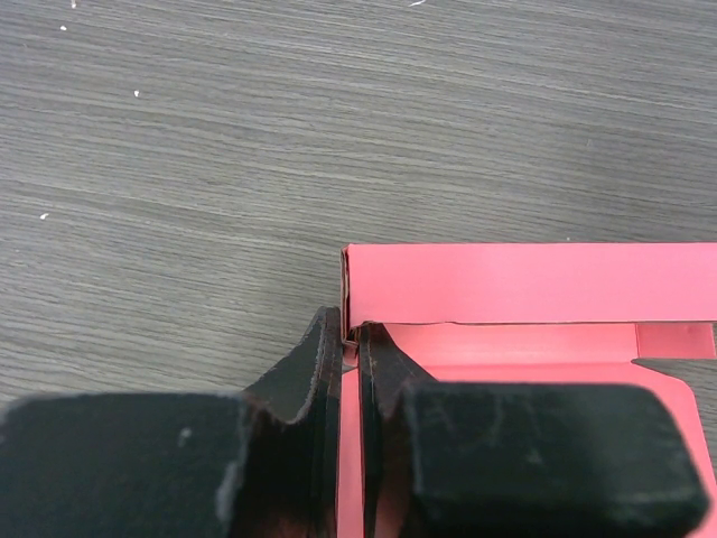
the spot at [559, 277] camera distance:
4 inches
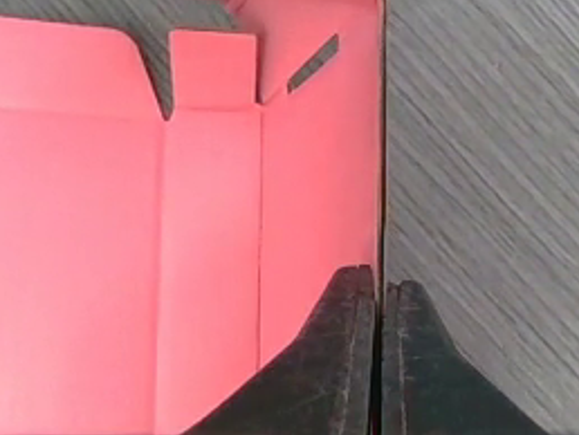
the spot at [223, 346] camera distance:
9 inches
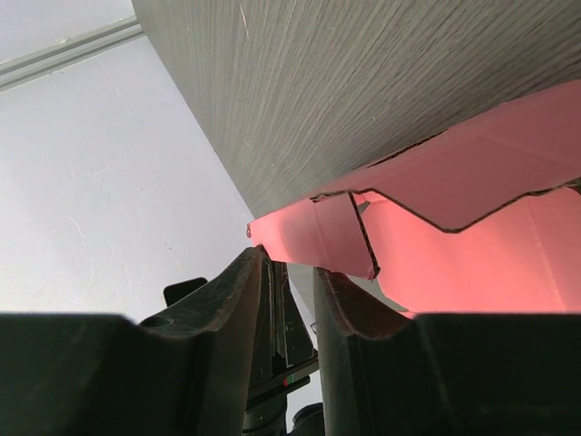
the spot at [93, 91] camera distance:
27 inches
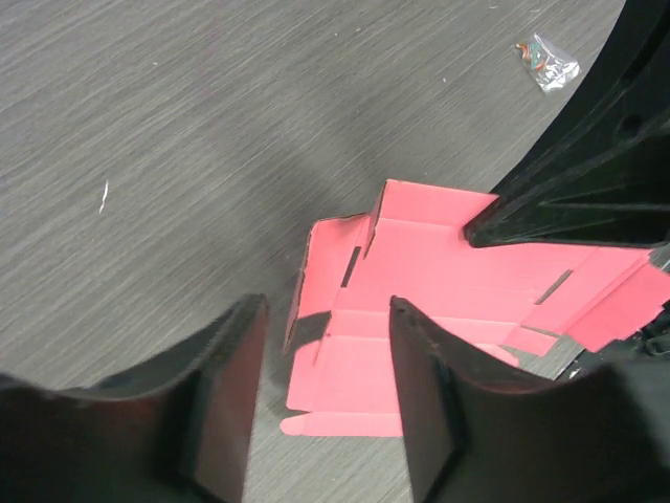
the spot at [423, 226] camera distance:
8 inches
